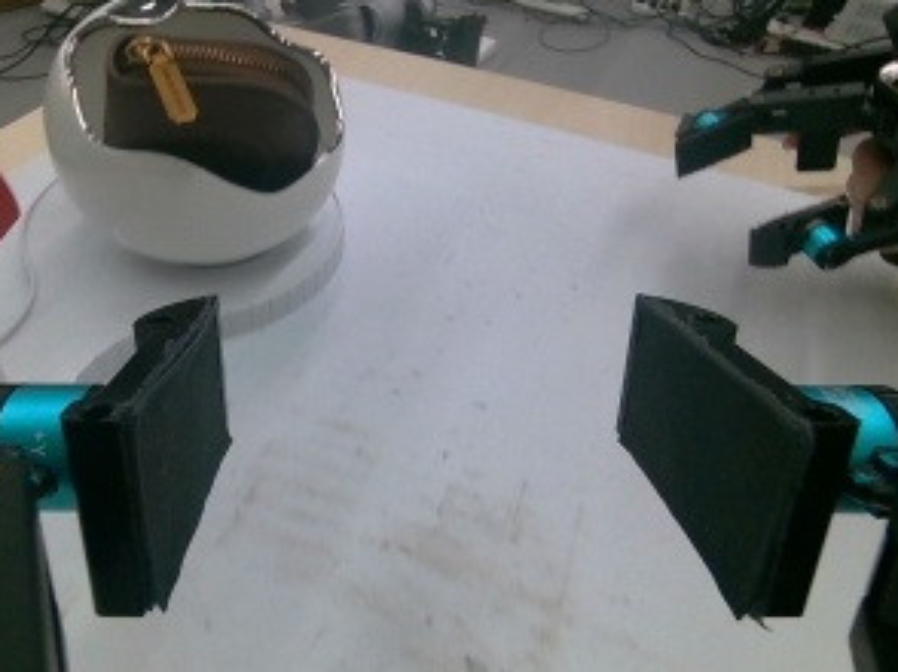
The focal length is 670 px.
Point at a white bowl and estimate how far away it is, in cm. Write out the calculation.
Location: (190, 200)
Opposite edges: (47, 101), (341, 159)
Apparent size = sqrt((341 - 47)^2 + (159 - 101)^2) = 300 px
Physical size: about 12.4 cm
Distance = focal length * physical size / apparent size = 670 * 12.4 / 300 = 27.7 cm
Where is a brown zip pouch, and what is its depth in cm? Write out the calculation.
Location: (209, 99)
Opposite edges: (104, 104), (314, 122)
Apparent size = sqrt((314 - 104)^2 + (122 - 104)^2) = 211 px
Physical size: about 8.1 cm
Distance = focal length * physical size / apparent size = 670 * 8.1 / 211 = 25.7 cm
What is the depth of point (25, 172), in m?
0.396
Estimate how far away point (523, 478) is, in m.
0.266
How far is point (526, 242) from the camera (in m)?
0.379
